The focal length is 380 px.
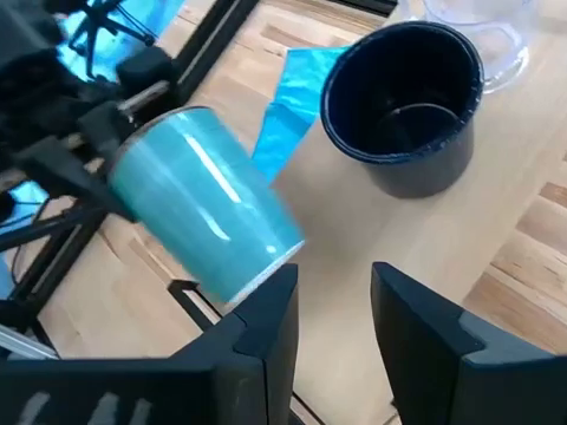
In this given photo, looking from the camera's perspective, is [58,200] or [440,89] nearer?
[440,89]

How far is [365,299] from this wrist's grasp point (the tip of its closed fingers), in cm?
20.1

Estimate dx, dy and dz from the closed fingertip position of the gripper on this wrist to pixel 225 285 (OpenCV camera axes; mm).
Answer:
(-52, 26, 128)

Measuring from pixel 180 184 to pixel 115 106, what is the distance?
3.61 inches

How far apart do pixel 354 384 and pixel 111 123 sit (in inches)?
10.11

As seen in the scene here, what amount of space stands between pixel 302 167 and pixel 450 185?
13.3cm

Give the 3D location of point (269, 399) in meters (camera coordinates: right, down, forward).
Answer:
(-0.002, 0.031, 0.063)

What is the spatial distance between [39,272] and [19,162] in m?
0.537

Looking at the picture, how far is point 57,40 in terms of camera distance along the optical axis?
26.0 cm

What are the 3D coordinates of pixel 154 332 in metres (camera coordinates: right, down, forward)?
(-0.189, 0.176, 0.568)

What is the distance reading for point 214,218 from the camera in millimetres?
233

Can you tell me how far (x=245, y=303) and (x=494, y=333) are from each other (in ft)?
0.152

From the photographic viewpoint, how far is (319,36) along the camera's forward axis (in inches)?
23.31

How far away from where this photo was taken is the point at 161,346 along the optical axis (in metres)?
0.554

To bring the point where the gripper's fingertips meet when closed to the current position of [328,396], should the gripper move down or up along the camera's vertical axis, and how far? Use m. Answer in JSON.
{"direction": "down", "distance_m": 0.121}

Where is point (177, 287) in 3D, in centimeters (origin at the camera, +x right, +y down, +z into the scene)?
(-9.4, 6.7, 34.9)

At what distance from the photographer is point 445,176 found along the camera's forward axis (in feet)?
0.867

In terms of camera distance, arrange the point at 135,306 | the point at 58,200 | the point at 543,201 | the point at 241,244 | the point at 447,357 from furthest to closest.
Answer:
1. the point at 58,200
2. the point at 135,306
3. the point at 543,201
4. the point at 241,244
5. the point at 447,357

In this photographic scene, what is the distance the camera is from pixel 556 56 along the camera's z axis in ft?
0.926

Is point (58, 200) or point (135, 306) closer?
point (135, 306)

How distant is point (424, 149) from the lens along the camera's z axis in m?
0.217

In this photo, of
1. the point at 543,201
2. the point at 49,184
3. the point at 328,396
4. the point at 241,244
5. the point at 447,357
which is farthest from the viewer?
the point at 543,201

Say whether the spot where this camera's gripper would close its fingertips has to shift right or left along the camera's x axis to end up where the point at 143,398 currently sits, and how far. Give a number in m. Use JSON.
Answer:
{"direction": "left", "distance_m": 0.029}

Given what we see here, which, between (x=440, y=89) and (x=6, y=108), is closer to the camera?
(x=6, y=108)

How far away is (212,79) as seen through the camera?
67.3cm

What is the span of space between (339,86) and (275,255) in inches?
4.99

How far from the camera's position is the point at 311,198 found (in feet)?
1.137
